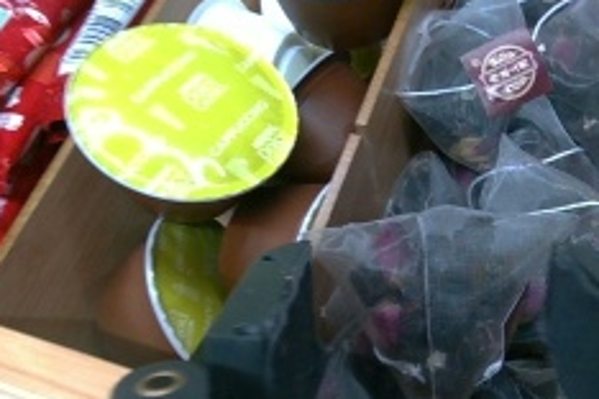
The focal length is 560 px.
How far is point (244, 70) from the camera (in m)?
0.145
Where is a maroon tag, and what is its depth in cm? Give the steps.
Pixel: (503, 62)
Edges: (478, 87), (540, 58)
Span in the image = √((540 − 478)² + (87 − 58)²) = 68 px
Actual span ≈ 1.9 cm
Distance = focal length × actual span ÷ span in the image = 560 × 1.9 ÷ 68 = 15.6 cm
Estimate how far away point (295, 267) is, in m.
0.089
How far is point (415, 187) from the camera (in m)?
0.155
